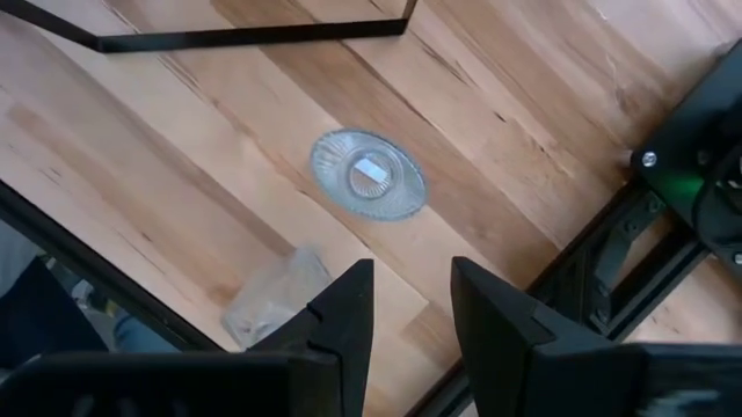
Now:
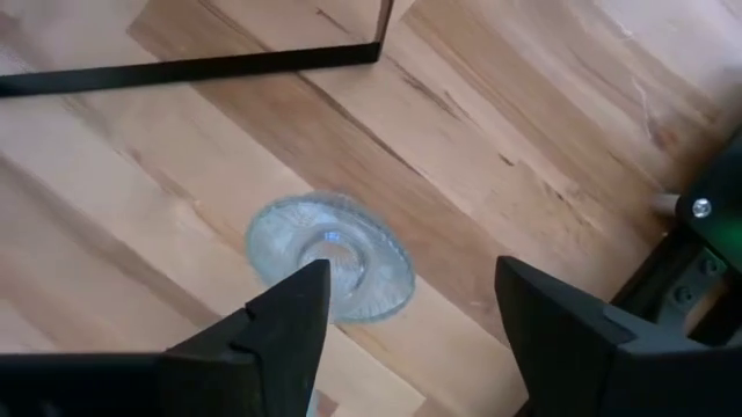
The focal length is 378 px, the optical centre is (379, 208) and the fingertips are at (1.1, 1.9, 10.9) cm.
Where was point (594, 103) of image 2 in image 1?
[574, 75]
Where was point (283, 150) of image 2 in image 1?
[327, 101]
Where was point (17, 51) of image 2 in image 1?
[128, 17]
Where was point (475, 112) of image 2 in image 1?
[479, 79]
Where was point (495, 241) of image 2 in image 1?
[489, 182]
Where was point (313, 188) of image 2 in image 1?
[349, 132]
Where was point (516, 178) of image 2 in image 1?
[508, 133]
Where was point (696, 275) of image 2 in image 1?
[641, 211]
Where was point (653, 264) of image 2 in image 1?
[611, 205]
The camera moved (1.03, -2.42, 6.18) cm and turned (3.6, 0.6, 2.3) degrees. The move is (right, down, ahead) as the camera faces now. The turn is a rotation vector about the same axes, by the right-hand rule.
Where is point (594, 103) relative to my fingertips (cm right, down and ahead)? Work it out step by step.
Match in image 1: (574, 75)
Lens distortion: small
Without the rotation = (574, 75) rotated by (-3.6, -0.6, -2.3) degrees = (560, 94)
Disparity in x = 560 - 594 = -34 px
Pixels from centre = 560 - 379 = 181 px
Depth = (focal length × move right - pixels from centre × move ahead) / disparity = (378 × 1.03 - 181 × 6.18) / (-34) = (389.34 - 1118.58) / (-34) = -729.24 / (-34) = 21.4 cm
Right of the camera ≈ 12.3 cm
Down from the camera ≈ -6.0 cm
From the fingertips = (right, down, depth) - fingertips = (12.3, -6.0, 21.4) - (1.1, 1.9, 10.9) = (11.2, -7.9, 10.5) cm
Between the fingers? no
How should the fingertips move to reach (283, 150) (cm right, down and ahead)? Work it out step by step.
Match in image 1: (327, 101)
Lens distortion: small
Without the rotation = (327, 101) rotated by (-3.6, -0.6, -2.3) degrees = (320, 128)
Disparity in x = 320 - 283 = 37 px
Pixels from centre = 320 - 379 = -59 px
Depth = (focal length × move right - pixels from centre × move ahead) / disparity = (378 × 1.03 - (-59) × 6.18) / 37 = (389.34 - (-364.62)) / 37 = 753.96 / 37 = 20.4 cm
Right of the camera = (x - centre x) × depth / focal length = (283 - 379) × 20.4 / 378 = -5.2 cm
Down from the camera = (y - centre y) × depth / focal length = (150 - 208) × 20.4 / 378 = -3.1 cm
From the fingertips = (right, down, depth) - fingertips = (-5.2, -3.1, 20.4) - (1.1, 1.9, 10.9) = (-6.3, -5.0, 9.5) cm
Between the fingers? no
